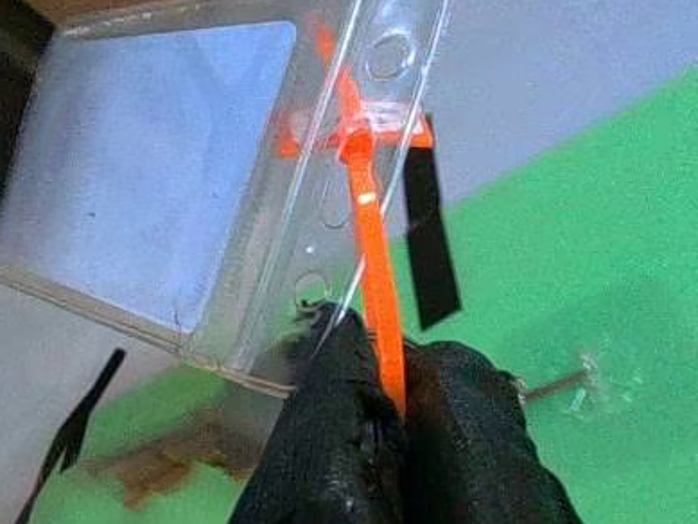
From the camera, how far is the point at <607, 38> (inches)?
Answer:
11 inches.
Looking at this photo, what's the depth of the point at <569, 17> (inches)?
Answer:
12 inches.
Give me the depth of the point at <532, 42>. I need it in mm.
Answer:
319 millimetres.
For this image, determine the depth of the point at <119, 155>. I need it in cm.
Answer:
15 centimetres.
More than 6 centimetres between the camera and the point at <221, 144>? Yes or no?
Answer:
Yes.
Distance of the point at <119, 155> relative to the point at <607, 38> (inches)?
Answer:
8 inches.
